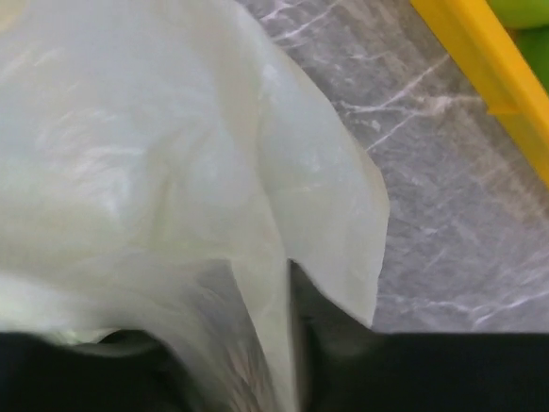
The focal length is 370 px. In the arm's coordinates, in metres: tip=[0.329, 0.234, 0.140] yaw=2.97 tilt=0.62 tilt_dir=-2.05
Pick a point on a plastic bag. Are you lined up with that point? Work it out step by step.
Plastic bag: pixel (151, 151)
Spot straight below the gripper: (233, 212)
Error right in the image ≈ -0.048 m
Error up in the image ≈ 0.038 m
Image right, in the arm's axes = (cos(yaw), sin(yaw)) = (cos(2.97), sin(2.97)) = (-0.985, 0.171)
Image up, in the arm's axes = (-sin(yaw), cos(yaw)) = (-0.171, -0.985)
Move = error right × image right + error up × image up = -0.048 × (-0.985, 0.171) + 0.038 × (-0.171, -0.985) = (0.041, -0.046) m
Goal = tip + move = (0.329, 0.234) + (0.041, -0.046) = (0.370, 0.188) m
Length of the move = √(0.041² + (-0.046)²) = 0.062 m
Lined up (within 0.02 m)? 0.062 ≥ 0.02, so no
